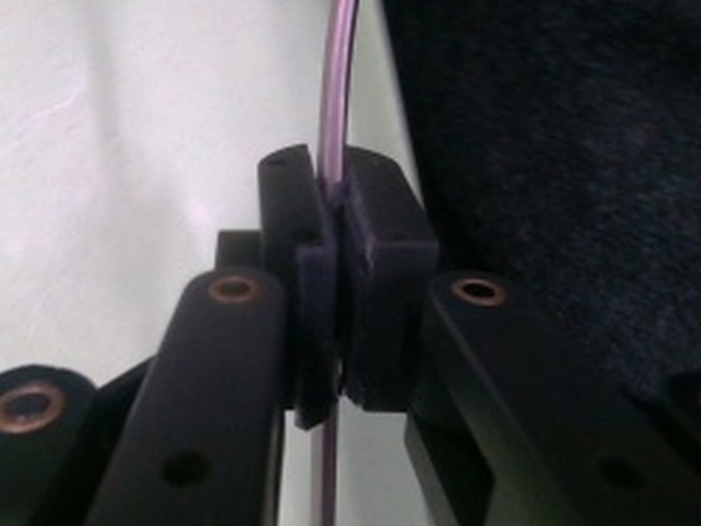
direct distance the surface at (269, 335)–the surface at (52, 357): 95 mm
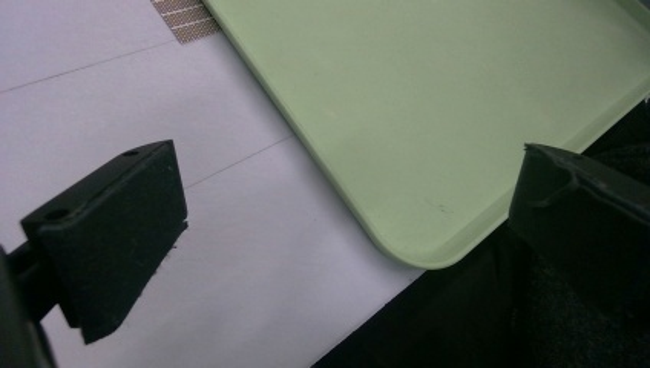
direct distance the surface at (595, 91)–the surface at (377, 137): 209 mm
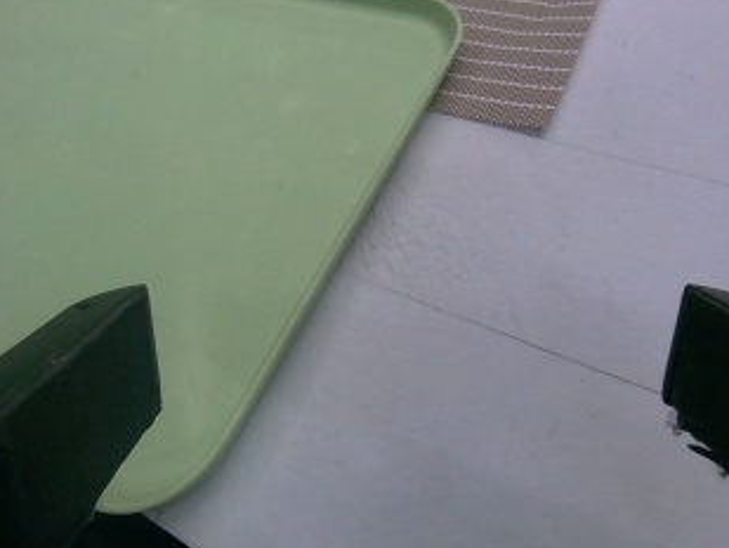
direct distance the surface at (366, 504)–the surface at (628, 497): 80 mm
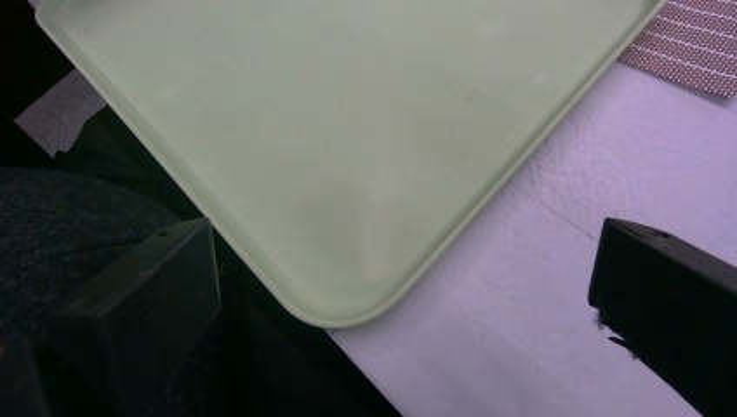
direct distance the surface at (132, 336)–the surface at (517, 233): 153 mm
